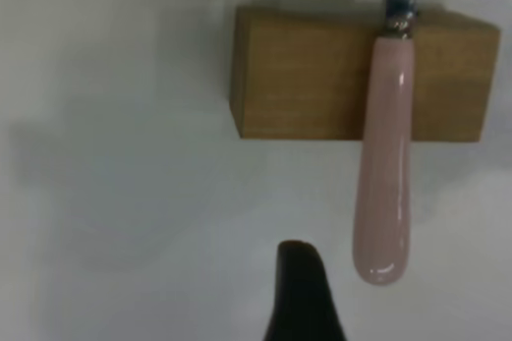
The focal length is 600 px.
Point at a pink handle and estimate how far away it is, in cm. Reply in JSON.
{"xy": [381, 216], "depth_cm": 14.2}
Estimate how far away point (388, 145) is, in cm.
13.9
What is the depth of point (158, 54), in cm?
16.6
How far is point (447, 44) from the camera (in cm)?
14.4
